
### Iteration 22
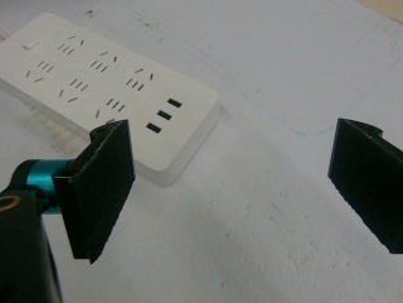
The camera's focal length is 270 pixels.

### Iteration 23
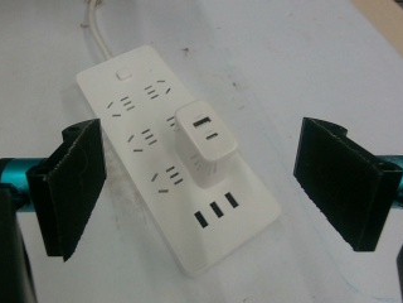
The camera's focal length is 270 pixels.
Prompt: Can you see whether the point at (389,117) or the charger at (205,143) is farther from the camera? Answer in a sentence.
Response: Between the point at (389,117) and the charger at (205,143), the more distant from the lens is the point at (389,117).

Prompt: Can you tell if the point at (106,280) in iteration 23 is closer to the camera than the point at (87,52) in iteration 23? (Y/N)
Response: Y

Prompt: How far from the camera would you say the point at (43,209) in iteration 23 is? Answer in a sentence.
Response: The distance from the camera to the point at (43,209) in iteration 23 is 7.0 cm.

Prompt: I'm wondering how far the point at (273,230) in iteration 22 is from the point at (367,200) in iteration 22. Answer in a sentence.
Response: Going straight from the point at (367,200) in iteration 22 to the point at (273,230) in iteration 22 covers 12.1 cm.

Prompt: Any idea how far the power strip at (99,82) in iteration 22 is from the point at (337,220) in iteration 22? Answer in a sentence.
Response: The Euclidean distance from the power strip at (99,82) in iteration 22 to the point at (337,220) in iteration 22 measures 22.3 cm.

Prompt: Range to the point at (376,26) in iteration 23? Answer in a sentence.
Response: The range from the camera to the point at (376,26) in iteration 23 is 37.7 cm.

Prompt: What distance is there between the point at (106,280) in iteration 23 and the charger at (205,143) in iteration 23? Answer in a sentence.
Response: The vector from the point at (106,280) in iteration 23 to the charger at (205,143) in iteration 23 has a length of 12.9 cm.

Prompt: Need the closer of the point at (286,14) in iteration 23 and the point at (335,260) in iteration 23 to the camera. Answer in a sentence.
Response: Between the point at (335,260) in iteration 23 and the point at (286,14) in iteration 23, the nearer to the camera turns out to be the point at (335,260) in iteration 23.

